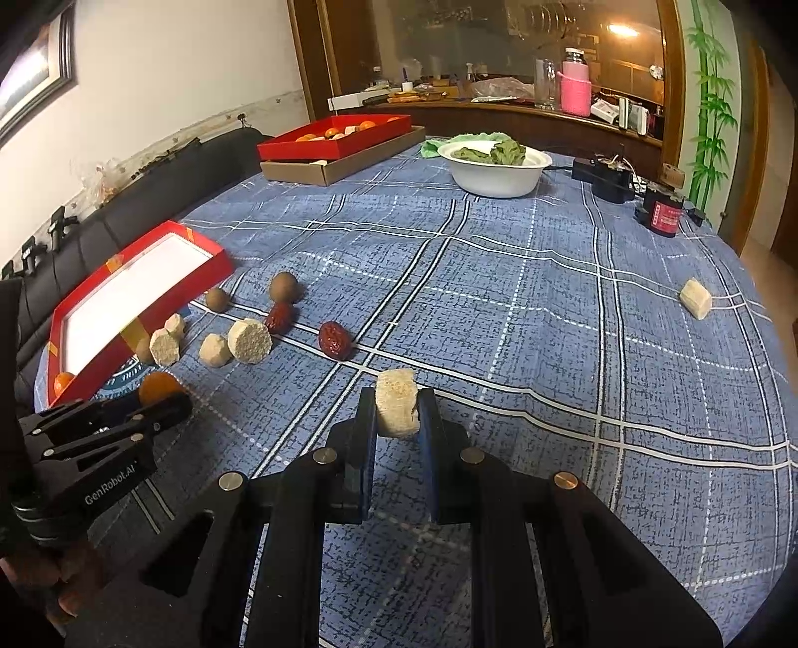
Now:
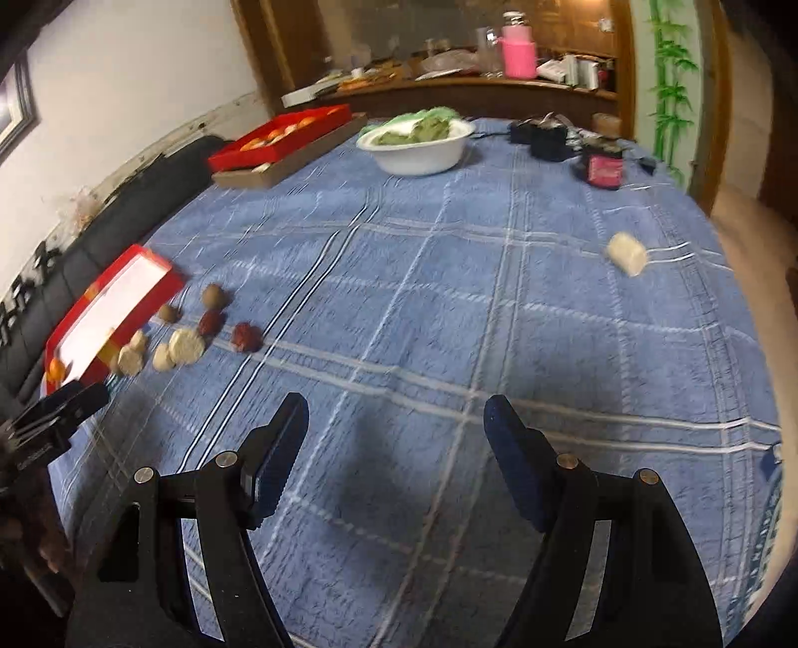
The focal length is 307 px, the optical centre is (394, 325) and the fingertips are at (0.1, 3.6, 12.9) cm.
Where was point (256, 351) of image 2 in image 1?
[350, 357]
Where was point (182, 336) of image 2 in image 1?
[249, 327]
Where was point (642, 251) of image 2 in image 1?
[709, 298]
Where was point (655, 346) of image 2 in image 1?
[723, 381]
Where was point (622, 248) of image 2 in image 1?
[695, 293]
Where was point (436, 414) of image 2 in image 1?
[572, 437]
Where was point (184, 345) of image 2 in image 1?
[251, 338]
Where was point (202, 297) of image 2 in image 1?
[268, 286]
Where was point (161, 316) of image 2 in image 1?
[207, 301]
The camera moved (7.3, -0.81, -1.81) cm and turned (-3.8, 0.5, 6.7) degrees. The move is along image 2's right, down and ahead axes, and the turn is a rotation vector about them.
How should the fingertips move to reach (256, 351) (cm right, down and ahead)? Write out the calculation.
Match in image 1: (350, 357)
Lens distortion: too large to triangulate
Estimated depth ~ 20.5 cm
Right of the camera ~ -10.0 cm
Down from the camera ~ 1.9 cm
Offset = (right, down, depth) - fingertips = (-10.0, 1.9, 20.5) - (0.1, 3.6, 12.9) = (-10.1, -1.7, 7.6) cm
Would the fingertips close on that exact spot? no
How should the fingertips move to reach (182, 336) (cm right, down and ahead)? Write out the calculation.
Match in image 1: (249, 327)
Lens distortion: too large to triangulate
Estimated depth ~ 20.0 cm
Right of the camera ~ -16.8 cm
Down from the camera ~ 0.9 cm
Offset = (right, down, depth) - fingertips = (-16.8, 0.9, 20.0) - (0.1, 3.6, 12.9) = (-16.9, -2.7, 7.1) cm
Would the fingertips close on that exact spot? no
